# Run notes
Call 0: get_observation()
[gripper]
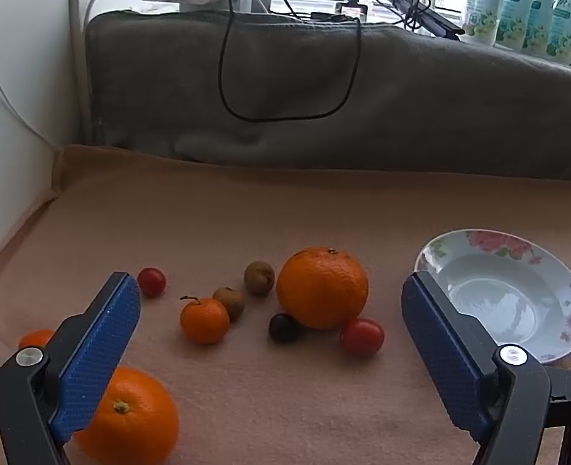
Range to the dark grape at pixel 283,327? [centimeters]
roughly 29.2 cm
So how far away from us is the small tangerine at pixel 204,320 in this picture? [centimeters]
roughly 27.7 cm
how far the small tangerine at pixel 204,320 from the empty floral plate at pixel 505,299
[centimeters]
roughly 27.5 cm
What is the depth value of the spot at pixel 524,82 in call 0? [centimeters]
roughly 41.8 cm
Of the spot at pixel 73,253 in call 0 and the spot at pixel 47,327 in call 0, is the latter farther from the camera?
no
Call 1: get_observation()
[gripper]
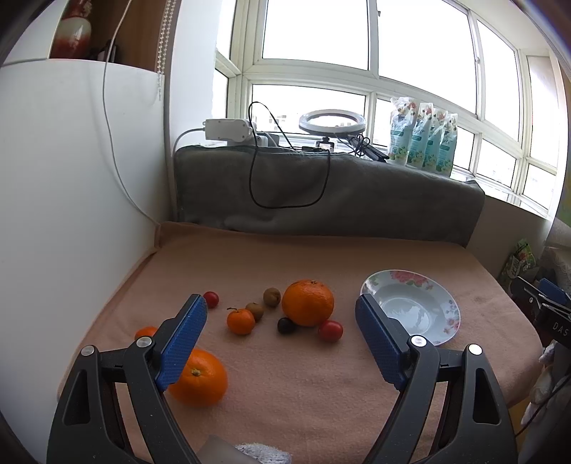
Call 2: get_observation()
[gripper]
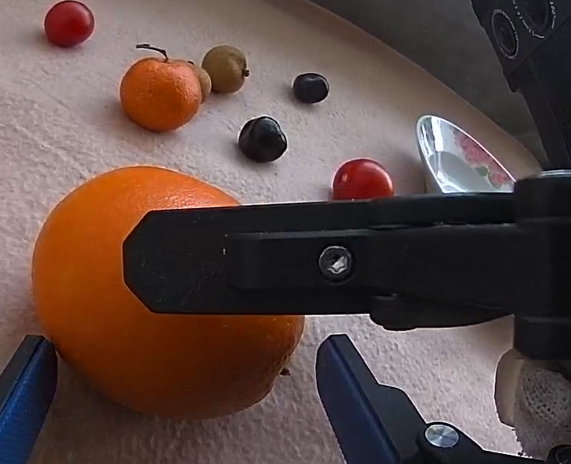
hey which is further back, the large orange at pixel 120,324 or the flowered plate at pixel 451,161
the flowered plate
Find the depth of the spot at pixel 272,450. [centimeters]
roughly 14.5 cm
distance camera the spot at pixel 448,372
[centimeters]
roughly 22.5 cm
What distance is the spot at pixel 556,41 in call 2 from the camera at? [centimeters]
roughly 11.1 cm
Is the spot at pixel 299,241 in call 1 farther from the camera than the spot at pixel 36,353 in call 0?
yes
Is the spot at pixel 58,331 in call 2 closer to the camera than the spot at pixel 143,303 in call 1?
yes
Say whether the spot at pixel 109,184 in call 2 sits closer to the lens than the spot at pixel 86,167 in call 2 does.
yes
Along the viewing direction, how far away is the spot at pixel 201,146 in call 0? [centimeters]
roughly 47.7 cm
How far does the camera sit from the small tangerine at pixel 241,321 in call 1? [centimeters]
roughly 26.5 cm
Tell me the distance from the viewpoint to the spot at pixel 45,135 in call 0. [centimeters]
roughly 38.5 cm
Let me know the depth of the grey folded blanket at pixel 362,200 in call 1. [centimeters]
roughly 44.2 cm
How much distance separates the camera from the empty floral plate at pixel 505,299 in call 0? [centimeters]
roughly 32.9 cm
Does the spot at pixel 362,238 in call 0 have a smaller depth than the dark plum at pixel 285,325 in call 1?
no
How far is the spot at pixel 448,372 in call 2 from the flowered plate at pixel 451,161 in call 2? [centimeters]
roughly 20.4 cm
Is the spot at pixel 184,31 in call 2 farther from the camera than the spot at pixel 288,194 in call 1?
no
